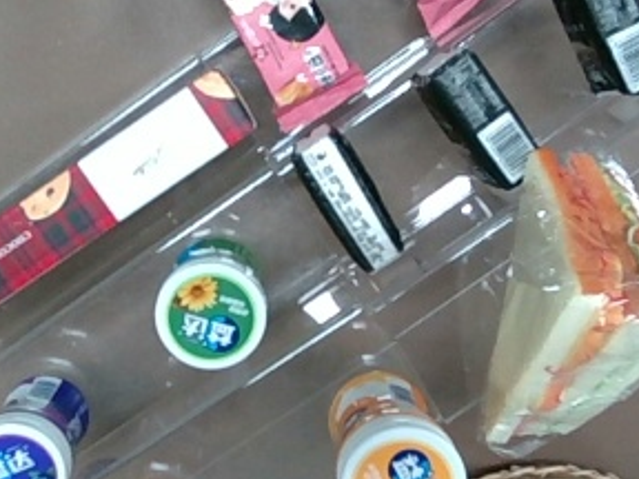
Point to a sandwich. (584, 304)
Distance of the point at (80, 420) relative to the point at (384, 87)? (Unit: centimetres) about 28.2 centimeters
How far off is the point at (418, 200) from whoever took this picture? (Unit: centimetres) about 57.8 centimeters
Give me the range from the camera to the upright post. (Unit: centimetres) upright post not found
